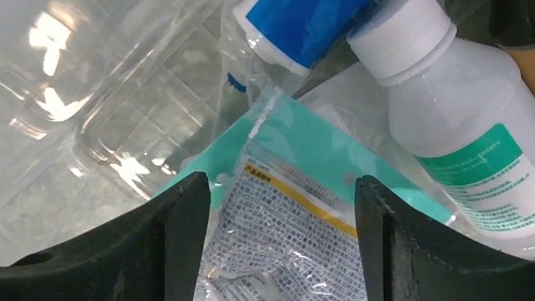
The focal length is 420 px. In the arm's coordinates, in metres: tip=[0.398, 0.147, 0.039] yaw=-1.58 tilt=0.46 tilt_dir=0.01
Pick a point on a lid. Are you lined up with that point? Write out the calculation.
Lid: pixel (411, 24)
Going straight down, the gripper lands at: (290, 174)
Error right in the picture ≈ 0.038 m
Error up in the picture ≈ 0.054 m
Picture right, in the arm's axes = (cos(yaw), sin(yaw)) = (cos(-1.58), sin(-1.58)) = (-0.009, -1.000)
Picture up, in the arm's axes = (-sin(yaw), cos(yaw)) = (1.000, -0.009)
Move = error right × picture right + error up × picture up = 0.038 × (-0.009, -1.000) + 0.054 × (1.000, -0.009) = (0.054, -0.038) m
Target = tip + move = (0.398, 0.147) + (0.054, -0.038) = (0.452, 0.109) m
Length of the move = √(0.054² + (-0.038)²) = 0.066 m
Lined up (within 0.02 m)? 0.066 ≥ 0.02, so no
